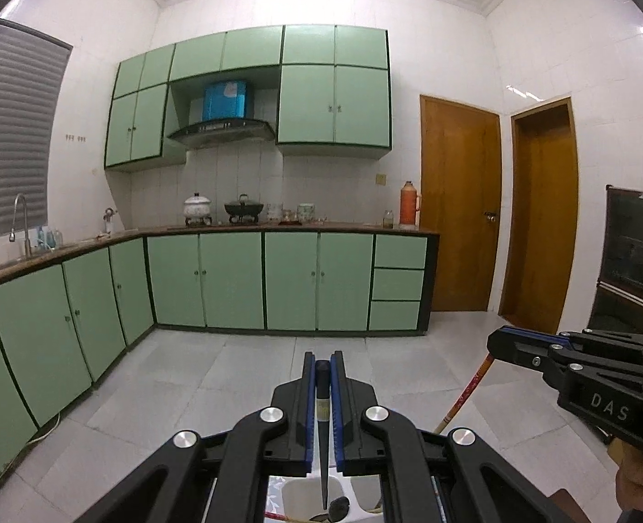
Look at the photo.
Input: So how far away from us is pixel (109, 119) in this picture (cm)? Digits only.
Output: 167.1
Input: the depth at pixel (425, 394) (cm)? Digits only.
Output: 129.6
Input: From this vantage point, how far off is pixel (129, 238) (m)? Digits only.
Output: 1.612
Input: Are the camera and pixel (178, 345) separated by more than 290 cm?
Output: no
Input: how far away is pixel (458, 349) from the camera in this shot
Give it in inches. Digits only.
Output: 69.4
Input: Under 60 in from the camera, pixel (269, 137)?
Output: no
